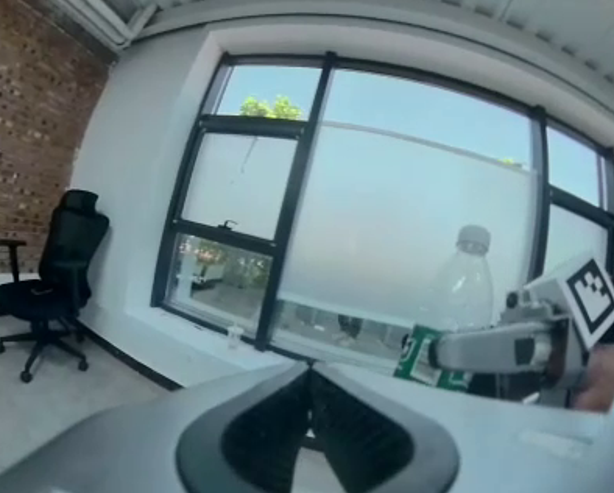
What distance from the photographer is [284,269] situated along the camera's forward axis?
1.43 meters

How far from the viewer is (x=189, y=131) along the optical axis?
1.49m

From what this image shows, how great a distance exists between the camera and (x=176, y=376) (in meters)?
1.21

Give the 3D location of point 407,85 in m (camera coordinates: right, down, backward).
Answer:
(0.706, -1.141, -1.399)

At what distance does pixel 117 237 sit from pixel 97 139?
906 millimetres

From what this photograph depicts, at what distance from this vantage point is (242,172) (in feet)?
4.94

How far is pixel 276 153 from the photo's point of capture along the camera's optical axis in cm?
147.7

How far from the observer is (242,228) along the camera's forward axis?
1485mm

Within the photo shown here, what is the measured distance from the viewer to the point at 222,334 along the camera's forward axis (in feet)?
4.70

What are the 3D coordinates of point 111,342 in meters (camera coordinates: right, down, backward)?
(-1.388, 0.675, -1.304)

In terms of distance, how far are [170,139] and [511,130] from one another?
92.95 inches

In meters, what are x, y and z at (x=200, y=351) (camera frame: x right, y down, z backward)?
(-0.607, 0.598, -1.195)

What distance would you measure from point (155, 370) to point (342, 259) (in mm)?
1392

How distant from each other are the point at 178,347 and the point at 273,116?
1616 mm

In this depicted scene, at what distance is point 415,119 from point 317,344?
1603mm

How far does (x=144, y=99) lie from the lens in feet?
4.45

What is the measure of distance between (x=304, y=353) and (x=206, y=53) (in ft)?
7.24

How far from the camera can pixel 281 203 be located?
1449mm
